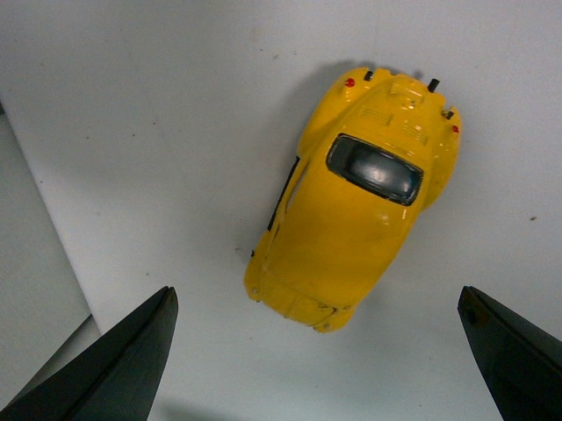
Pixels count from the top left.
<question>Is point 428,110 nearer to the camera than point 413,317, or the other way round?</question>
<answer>point 428,110</answer>
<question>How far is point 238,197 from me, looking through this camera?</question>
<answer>15.0 cm</answer>
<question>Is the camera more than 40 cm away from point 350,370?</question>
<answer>no</answer>
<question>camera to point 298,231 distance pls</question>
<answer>10.6 cm</answer>
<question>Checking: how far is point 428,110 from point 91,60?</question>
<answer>12.6 cm</answer>
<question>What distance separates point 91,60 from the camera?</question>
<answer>13.7 cm</answer>
